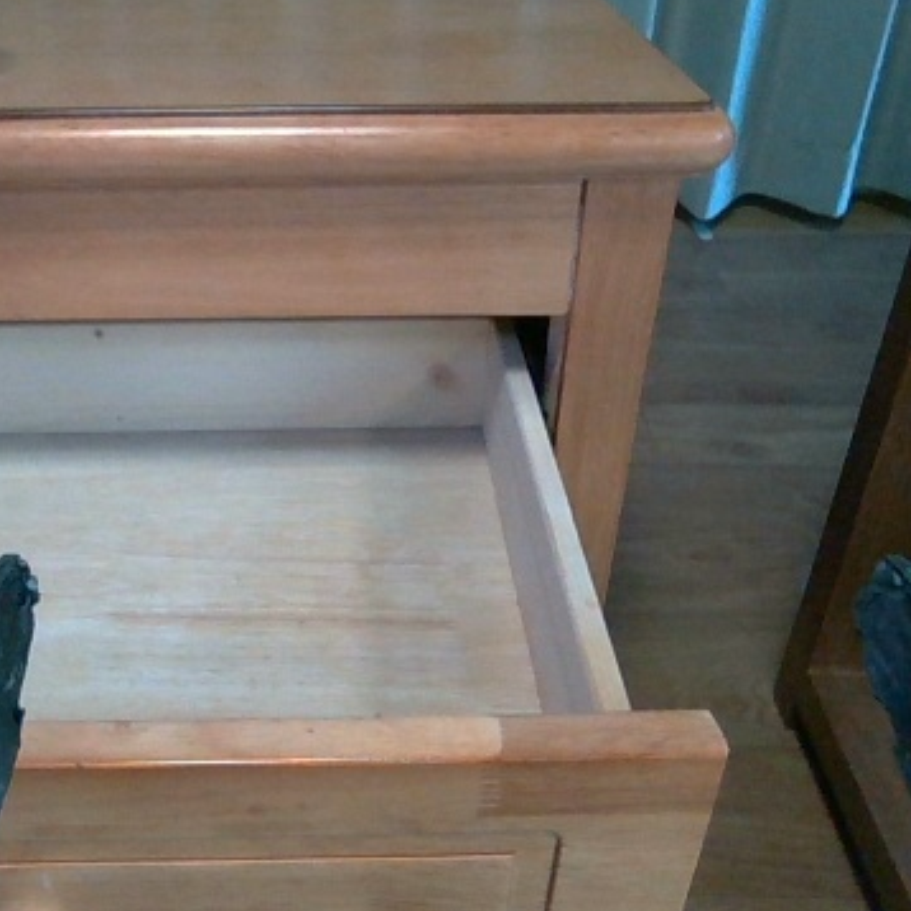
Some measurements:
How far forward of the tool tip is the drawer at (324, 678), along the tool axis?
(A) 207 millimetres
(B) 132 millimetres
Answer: A
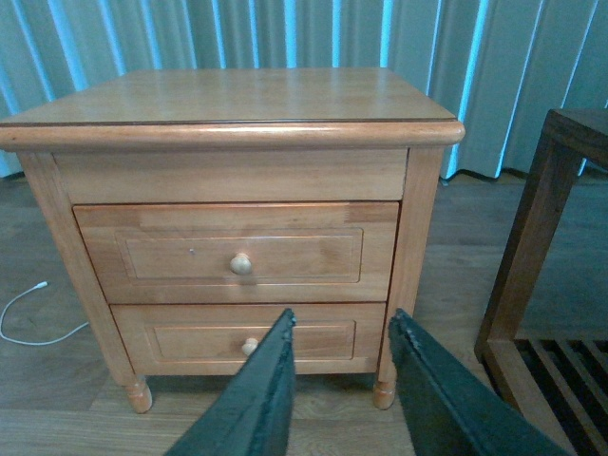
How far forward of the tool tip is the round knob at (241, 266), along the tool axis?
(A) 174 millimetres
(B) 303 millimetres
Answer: B
